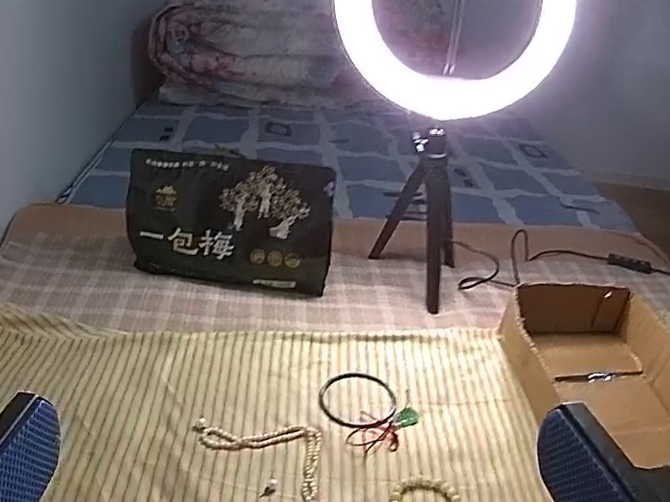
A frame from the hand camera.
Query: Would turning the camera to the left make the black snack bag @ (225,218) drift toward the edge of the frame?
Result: No
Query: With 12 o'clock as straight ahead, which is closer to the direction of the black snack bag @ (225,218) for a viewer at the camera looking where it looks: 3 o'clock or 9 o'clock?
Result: 9 o'clock
